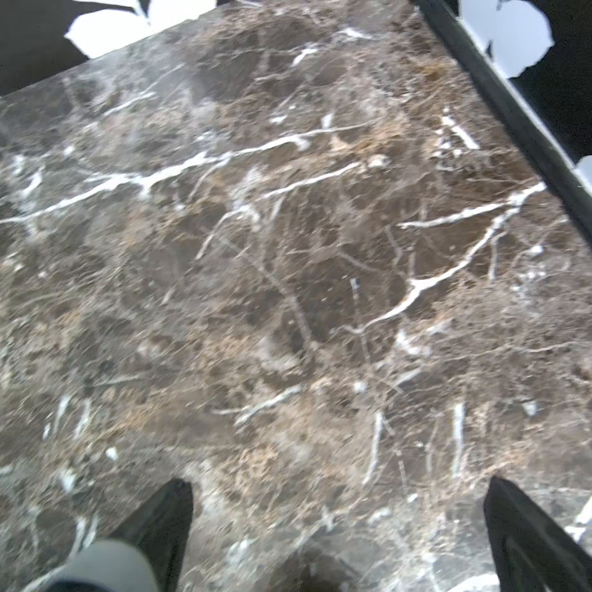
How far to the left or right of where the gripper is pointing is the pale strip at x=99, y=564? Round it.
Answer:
2 inches to the left, roughly.
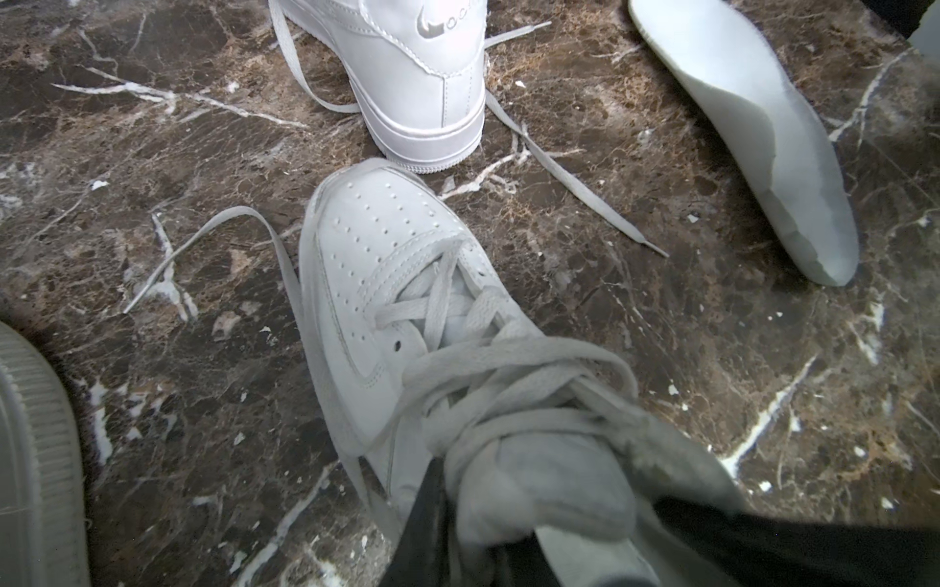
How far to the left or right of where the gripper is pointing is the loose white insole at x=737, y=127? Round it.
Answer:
7 inches to the right, roughly.
